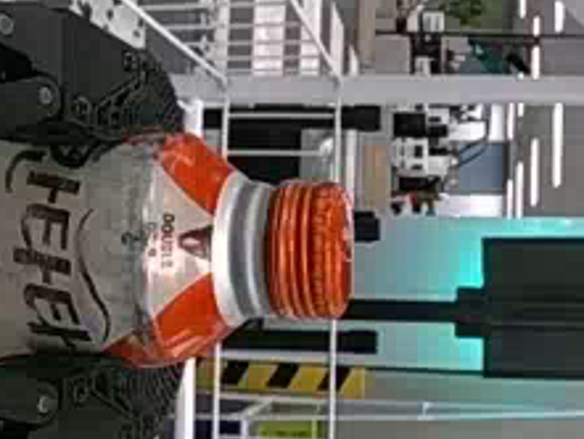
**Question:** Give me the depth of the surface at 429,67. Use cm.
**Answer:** 844.9 centimetres

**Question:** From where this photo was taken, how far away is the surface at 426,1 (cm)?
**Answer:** 790.5 centimetres

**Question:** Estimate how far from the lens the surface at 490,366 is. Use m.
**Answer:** 1.269 metres

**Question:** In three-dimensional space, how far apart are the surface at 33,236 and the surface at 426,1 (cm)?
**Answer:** 856.5 centimetres

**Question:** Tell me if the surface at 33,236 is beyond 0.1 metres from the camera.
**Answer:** Yep

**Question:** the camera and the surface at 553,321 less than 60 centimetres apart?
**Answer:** Nope

